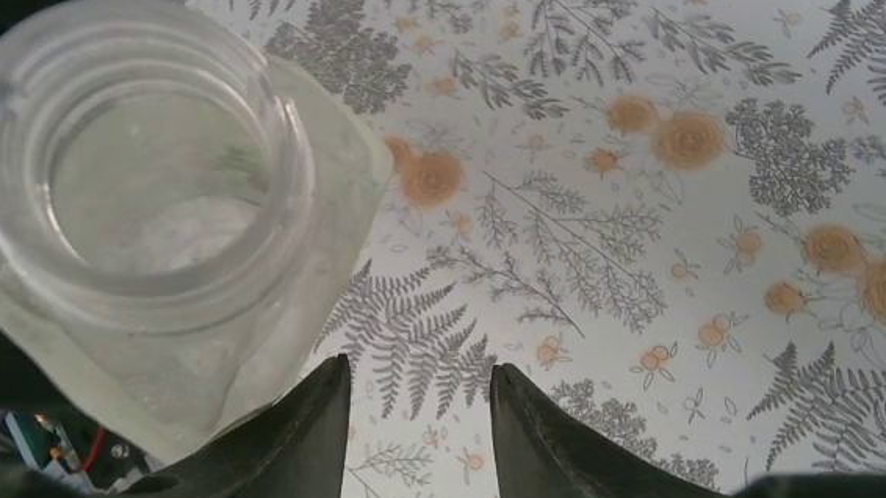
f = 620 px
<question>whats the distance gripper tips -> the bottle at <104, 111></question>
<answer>8.6 cm</answer>
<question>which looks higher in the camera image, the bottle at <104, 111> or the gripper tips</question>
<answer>the bottle at <104, 111></answer>
